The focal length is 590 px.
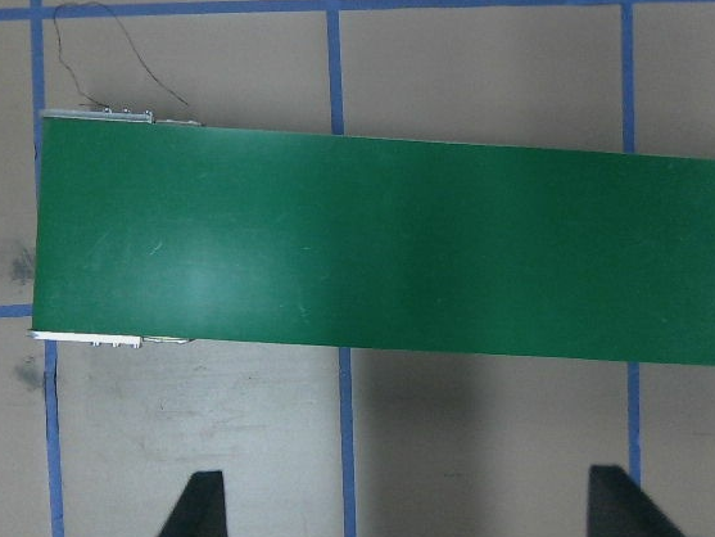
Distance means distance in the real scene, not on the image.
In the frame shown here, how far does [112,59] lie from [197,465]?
0.343 metres

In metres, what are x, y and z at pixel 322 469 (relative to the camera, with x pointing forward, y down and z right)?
(0.497, 0.168, -0.029)

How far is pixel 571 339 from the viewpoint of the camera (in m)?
0.425

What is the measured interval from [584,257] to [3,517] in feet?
1.669

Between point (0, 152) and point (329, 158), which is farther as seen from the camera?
point (0, 152)

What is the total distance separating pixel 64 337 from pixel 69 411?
0.353 feet

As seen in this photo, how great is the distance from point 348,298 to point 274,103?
18.4 cm

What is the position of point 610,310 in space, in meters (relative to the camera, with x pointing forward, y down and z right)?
(0.426, 0.030, 0.181)

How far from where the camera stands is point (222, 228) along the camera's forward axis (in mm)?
420

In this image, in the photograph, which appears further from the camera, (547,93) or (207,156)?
(547,93)

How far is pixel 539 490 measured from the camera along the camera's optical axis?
502 millimetres

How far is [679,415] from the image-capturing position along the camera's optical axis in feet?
1.653

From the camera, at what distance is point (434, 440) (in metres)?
0.499

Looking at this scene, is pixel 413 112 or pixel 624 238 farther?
pixel 413 112

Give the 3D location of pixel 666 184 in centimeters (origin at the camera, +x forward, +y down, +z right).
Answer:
(42.8, -6.1, 22.3)

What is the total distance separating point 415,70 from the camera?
19.40 inches

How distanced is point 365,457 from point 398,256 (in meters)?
0.185

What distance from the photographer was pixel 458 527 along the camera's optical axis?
1.644 ft

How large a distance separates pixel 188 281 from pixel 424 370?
0.678 feet

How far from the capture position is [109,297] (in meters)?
0.417

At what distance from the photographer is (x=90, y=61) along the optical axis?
0.486m
